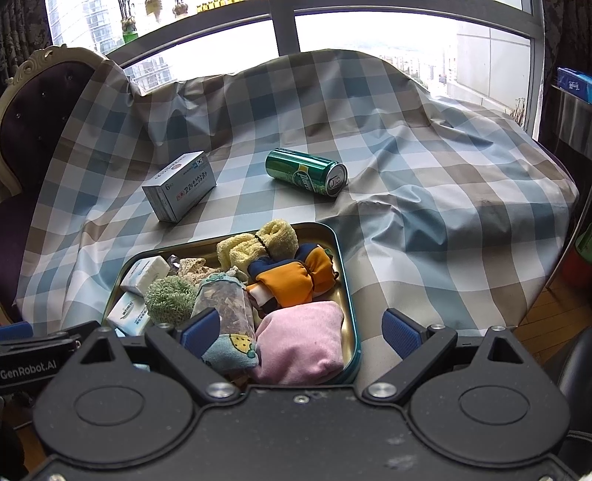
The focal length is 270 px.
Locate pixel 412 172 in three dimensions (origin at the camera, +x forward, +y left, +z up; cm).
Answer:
(44.6, -19.1, 12.4)

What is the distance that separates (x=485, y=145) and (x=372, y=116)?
282mm

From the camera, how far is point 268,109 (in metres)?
0.66

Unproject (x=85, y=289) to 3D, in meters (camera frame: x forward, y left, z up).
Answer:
(0.316, 0.327, -0.069)

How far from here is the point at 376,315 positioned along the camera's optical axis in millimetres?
254

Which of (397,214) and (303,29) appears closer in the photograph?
(397,214)

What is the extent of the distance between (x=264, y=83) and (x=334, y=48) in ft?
0.73

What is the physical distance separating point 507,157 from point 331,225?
424 millimetres

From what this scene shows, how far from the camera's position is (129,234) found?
1.457 feet

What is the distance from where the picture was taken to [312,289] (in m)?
0.27

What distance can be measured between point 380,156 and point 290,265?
31.7 centimetres

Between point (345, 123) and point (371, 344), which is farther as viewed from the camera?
point (345, 123)

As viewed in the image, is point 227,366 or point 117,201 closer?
point 227,366

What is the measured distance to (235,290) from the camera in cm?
25.6

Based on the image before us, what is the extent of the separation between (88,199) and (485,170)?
92.4 cm

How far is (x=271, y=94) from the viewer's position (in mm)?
648

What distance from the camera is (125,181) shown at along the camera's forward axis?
62.8cm

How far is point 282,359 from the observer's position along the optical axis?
0.627 ft

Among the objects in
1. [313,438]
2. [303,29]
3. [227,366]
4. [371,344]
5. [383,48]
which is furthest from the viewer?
[383,48]

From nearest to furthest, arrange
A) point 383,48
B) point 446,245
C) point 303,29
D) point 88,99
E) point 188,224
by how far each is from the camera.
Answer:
point 446,245 < point 188,224 < point 88,99 < point 303,29 < point 383,48

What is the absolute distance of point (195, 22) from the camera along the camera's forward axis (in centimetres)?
64.3

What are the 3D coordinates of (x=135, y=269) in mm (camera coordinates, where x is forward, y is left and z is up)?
(319, 224, -34)

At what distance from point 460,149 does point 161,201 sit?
1.922 ft
